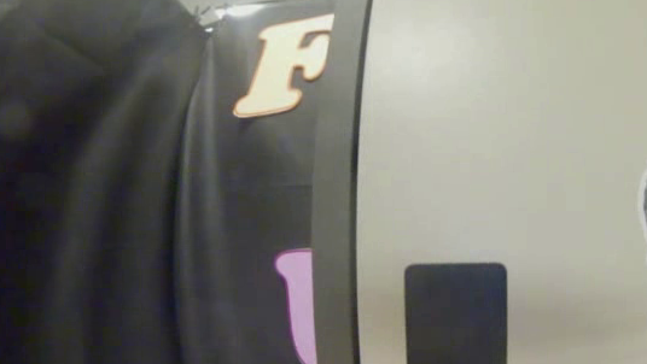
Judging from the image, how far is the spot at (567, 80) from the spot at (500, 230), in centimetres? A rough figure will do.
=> About 8 centimetres.
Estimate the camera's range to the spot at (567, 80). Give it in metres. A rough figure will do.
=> About 0.13 metres.
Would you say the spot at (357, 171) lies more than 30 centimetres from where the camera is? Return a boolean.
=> False
